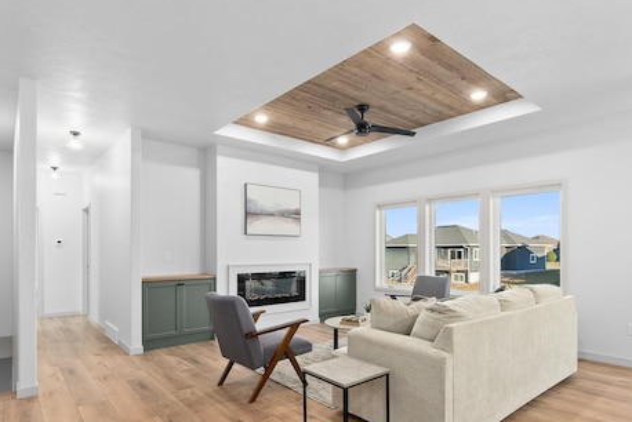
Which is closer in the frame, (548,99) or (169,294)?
(548,99)

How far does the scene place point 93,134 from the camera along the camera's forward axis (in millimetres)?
5008

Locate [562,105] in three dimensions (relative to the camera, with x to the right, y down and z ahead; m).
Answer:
(2.49, -1.05, 4.00)

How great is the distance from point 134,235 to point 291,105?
245cm

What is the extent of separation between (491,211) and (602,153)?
1.36 metres

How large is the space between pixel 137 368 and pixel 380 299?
2.81 metres

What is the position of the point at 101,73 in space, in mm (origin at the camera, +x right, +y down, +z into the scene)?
(-1790, -1131, 3344)

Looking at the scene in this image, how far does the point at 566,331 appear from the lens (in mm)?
3485

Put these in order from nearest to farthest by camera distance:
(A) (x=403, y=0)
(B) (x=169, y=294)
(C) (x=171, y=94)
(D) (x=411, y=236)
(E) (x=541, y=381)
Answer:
1. (A) (x=403, y=0)
2. (E) (x=541, y=381)
3. (C) (x=171, y=94)
4. (B) (x=169, y=294)
5. (D) (x=411, y=236)

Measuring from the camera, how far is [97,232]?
6.25 m

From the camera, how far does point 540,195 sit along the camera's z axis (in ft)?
16.0

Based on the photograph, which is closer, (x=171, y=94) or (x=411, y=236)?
(x=171, y=94)

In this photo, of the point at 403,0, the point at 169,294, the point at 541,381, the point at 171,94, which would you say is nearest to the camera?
the point at 403,0

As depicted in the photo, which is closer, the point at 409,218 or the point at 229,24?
the point at 229,24

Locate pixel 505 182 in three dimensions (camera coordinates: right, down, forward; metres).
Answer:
(2.48, -0.35, 5.10)

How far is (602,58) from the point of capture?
3072 millimetres

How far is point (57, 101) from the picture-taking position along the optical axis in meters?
3.91

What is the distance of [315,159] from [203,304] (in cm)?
282

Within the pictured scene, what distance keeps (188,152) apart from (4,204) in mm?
3066

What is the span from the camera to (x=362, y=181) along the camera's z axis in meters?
7.18

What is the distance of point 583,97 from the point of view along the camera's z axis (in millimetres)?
3801

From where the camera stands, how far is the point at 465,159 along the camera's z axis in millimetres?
5565

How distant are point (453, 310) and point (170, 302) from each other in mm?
3777
